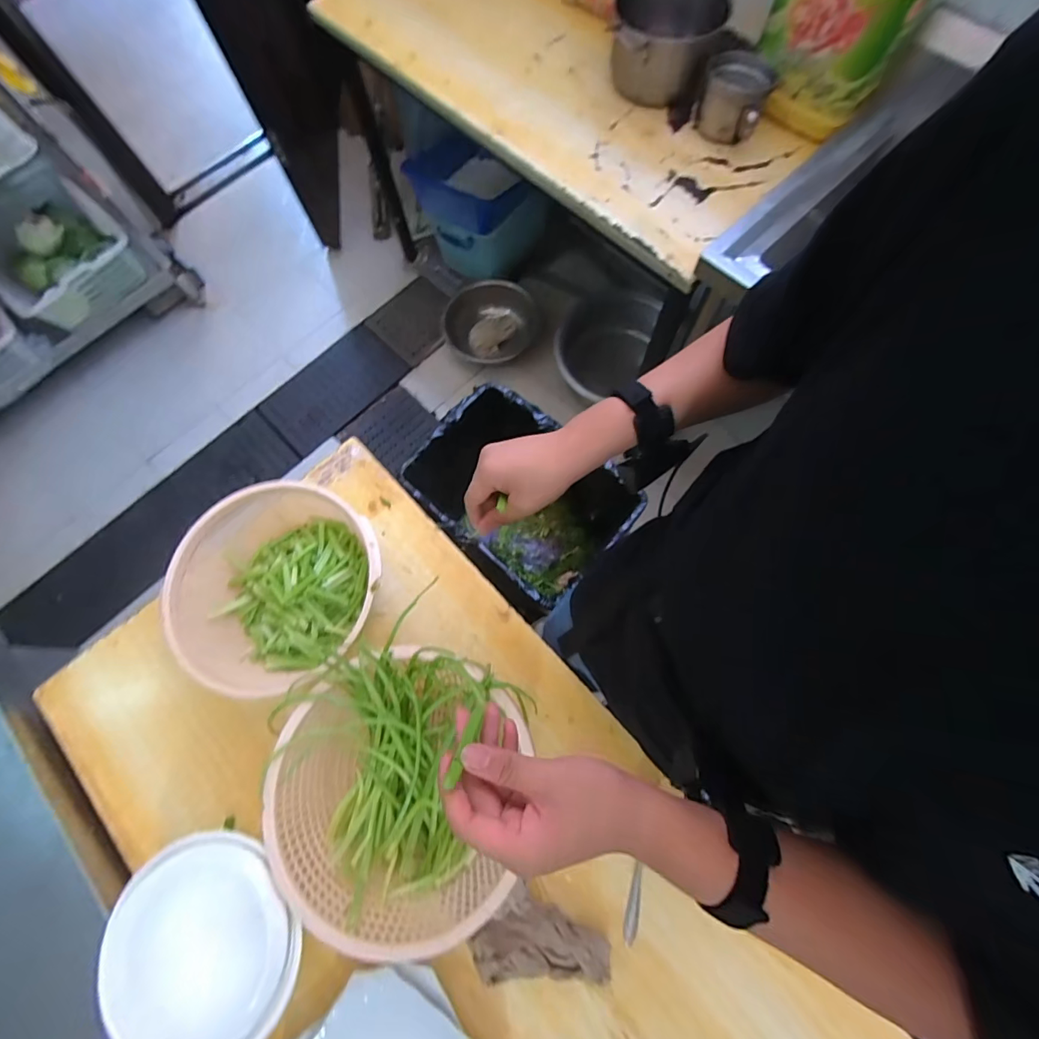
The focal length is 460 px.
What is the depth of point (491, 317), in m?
1.639
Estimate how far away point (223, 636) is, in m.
0.584
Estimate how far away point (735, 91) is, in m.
0.861
